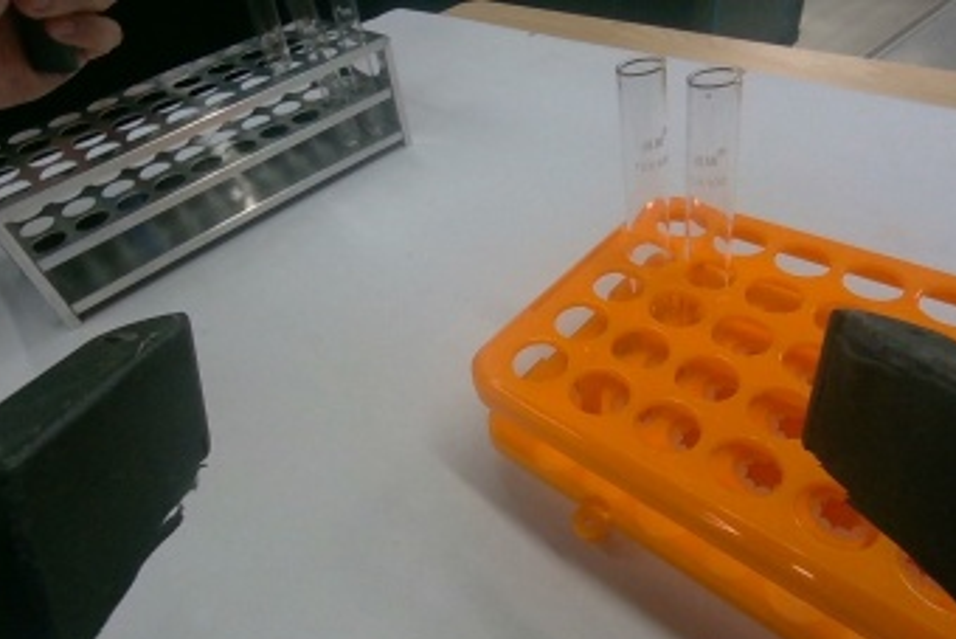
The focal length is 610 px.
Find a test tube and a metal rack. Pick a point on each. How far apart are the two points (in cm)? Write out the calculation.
Test tube: at (715, 83), depth ≈ 17.3 cm
Metal rack: at (170, 178), depth ≈ 35.0 cm
Gap across the image ≈ 24.0 cm
Depth gap = 35.0 - 17.3 = 17.7 cm
Distance = √(gap across the image² + depth gap²) = √(24.0² + 17.7²) = 29.8 cm
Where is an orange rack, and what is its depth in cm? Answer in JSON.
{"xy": [645, 372], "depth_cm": 18.6}
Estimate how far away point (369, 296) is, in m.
0.31
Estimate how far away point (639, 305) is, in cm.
20.7
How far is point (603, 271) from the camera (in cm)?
22.4
